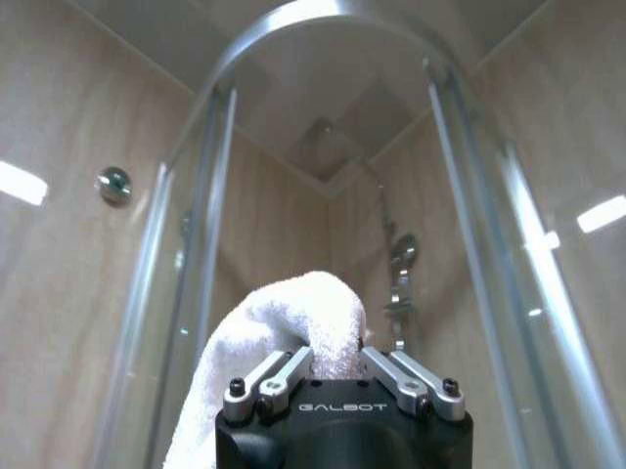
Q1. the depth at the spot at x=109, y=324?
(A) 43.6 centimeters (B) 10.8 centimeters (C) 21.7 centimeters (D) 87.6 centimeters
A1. D

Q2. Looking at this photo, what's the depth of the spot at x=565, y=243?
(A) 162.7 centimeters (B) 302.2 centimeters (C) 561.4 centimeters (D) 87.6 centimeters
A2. D

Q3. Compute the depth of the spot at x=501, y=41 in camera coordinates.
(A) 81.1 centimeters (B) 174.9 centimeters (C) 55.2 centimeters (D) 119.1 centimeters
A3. D

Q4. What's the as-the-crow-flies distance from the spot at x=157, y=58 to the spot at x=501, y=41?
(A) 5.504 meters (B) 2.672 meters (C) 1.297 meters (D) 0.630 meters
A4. C

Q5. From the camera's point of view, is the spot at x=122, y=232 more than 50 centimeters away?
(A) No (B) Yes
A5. B

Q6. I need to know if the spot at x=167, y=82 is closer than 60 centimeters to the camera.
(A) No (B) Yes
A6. A

